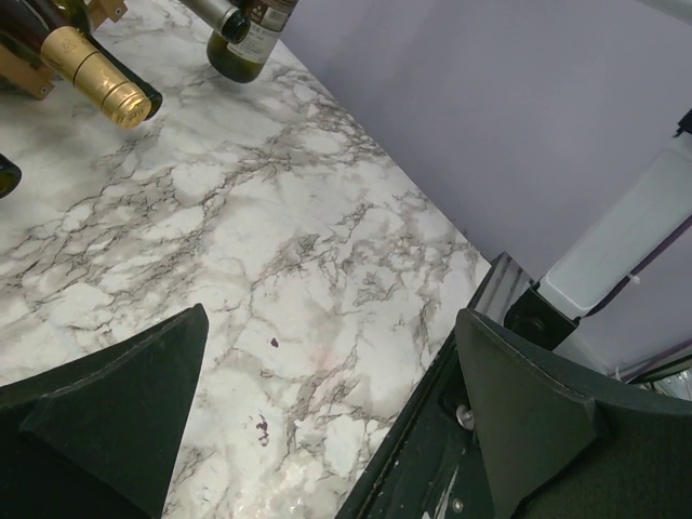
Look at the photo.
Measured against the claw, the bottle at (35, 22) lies left.
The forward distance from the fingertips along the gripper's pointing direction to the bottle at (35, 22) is twenty centimetres.
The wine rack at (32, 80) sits forty-one centimetres from the gripper's fingertips.
